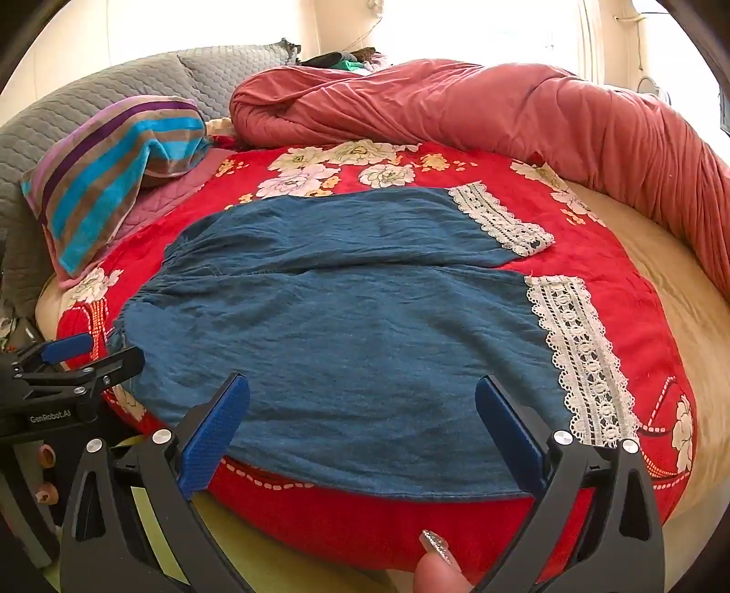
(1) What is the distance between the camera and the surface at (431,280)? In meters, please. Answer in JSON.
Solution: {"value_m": 0.257}
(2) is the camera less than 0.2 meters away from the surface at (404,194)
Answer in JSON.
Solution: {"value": false}
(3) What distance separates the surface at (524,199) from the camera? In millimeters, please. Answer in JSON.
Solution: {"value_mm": 379}
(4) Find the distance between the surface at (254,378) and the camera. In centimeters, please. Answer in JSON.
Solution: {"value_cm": 19.5}
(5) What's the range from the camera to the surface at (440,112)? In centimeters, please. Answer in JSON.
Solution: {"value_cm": 52.9}
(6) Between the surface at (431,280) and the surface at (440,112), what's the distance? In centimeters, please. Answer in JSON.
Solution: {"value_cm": 51.3}
